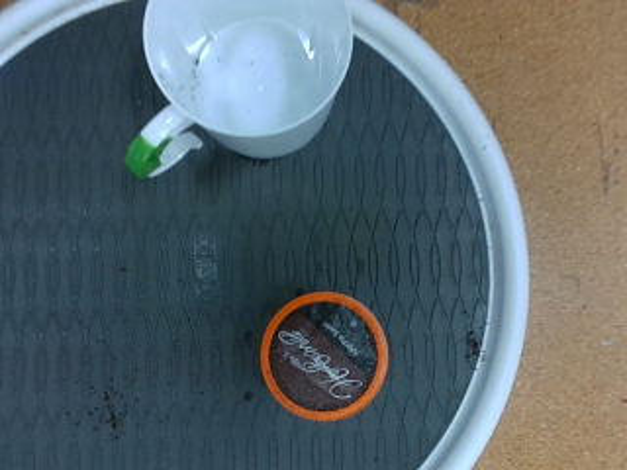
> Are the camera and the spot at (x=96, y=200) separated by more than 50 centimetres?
no
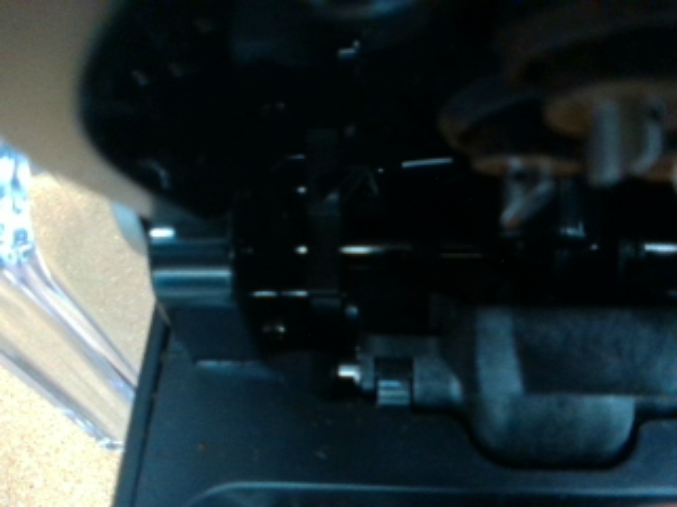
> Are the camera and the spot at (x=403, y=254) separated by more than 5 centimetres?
yes
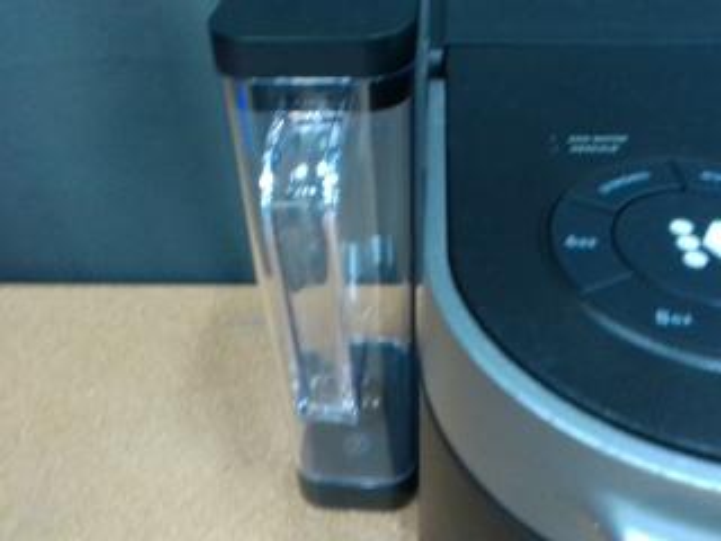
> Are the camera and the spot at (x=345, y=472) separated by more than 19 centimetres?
yes
